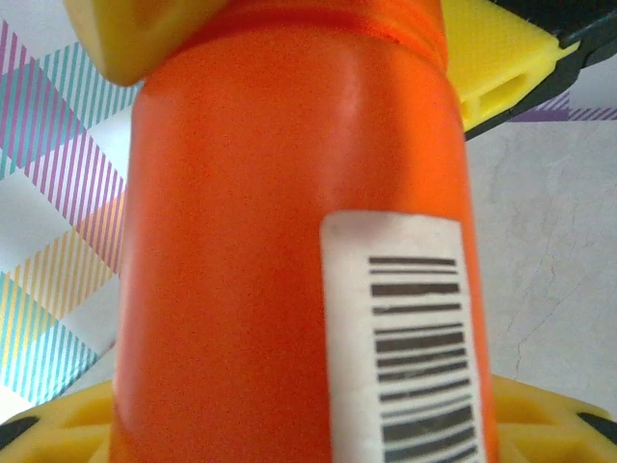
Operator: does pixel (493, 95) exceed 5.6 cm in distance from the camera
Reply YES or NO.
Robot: YES
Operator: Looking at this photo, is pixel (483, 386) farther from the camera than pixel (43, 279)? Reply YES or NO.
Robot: NO
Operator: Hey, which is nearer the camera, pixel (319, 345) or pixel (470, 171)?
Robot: That's pixel (319, 345).
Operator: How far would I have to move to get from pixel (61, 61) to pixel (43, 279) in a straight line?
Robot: They're about 26.5 cm apart.
